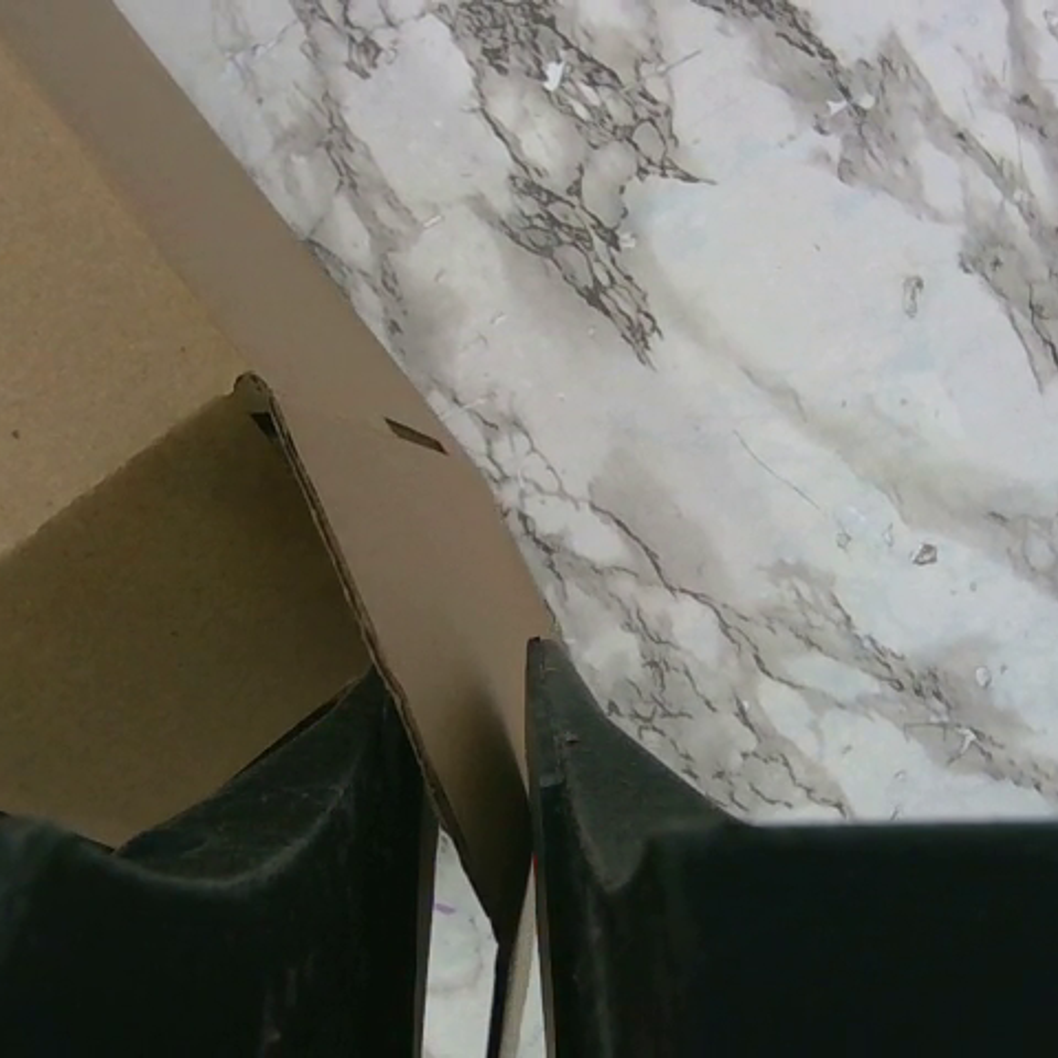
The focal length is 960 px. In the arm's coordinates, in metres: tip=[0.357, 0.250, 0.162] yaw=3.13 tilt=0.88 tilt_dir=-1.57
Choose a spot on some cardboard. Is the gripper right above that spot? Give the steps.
Cardboard: pixel (60, 497)
Going straight down, the gripper lands at: (508, 601)
Error right in the image ≈ -0.041 m
Error up in the image ≈ 0.023 m
Image right, in the arm's axes = (cos(yaw), sin(yaw)) = (cos(3.13), sin(3.13)) = (-1.000, 0.012)
Image up, in the arm's axes = (-sin(yaw), cos(yaw)) = (-0.012, -1.000)
Move = error right × image right + error up × image up = -0.041 × (-1.000, 0.012) + 0.023 × (-0.012, -1.000) = (0.041, -0.023) m
Goal = tip + move = (0.357, 0.250) + (0.041, -0.023) = (0.398, 0.227) m
Length of the move = √(0.041² + (-0.023)²) = 0.047 m
Lined up (within 0.02 m)? 0.047 ≥ 0.02, so no
